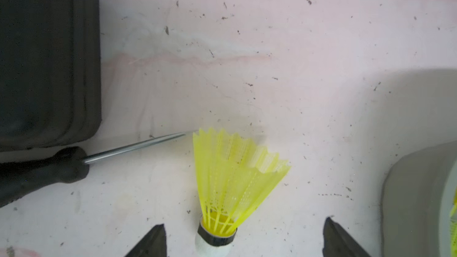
Is the gripper's left side, from the camera's view, the side facing the screwdriver at [19, 175]?
yes

Splitting the photo down the middle, which half would be wrong to throw away if the screwdriver at [19, 175] is needed, left or right?
left

Tapping the black hard case at [19, 42] on its right edge sends it which way, away from the centre or toward the centre of the image?
away from the centre

